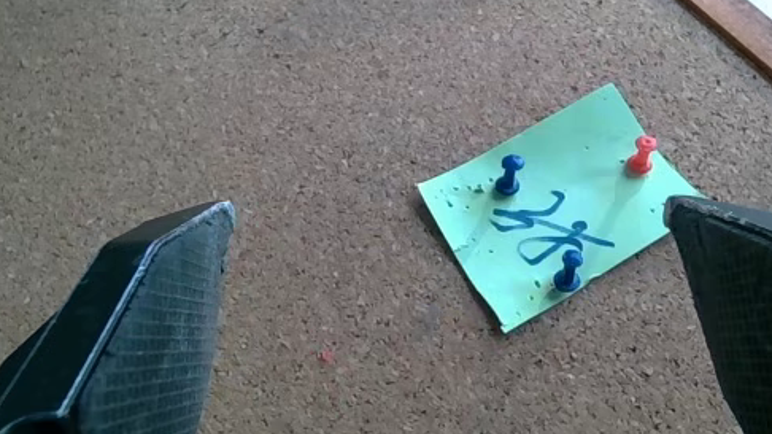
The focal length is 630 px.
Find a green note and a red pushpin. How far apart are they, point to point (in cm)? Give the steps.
Green note: at (509, 240), depth ~ 18.4 cm
Red pushpin: at (639, 164), depth ~ 19.1 cm
Gap in the image plane ~ 4.7 cm
Depth gap = 19.1 - 18.4 = 0.7 cm
Total distance = sqrt(gap in the image plane**2 + depth gap**2) = sqrt(4.7**2 + 0.7**2) = 4.8 cm
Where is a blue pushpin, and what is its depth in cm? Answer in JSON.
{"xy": [509, 185], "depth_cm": 19.2}
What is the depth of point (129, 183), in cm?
20.8
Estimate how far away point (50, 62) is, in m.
0.23
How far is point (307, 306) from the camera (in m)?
0.18
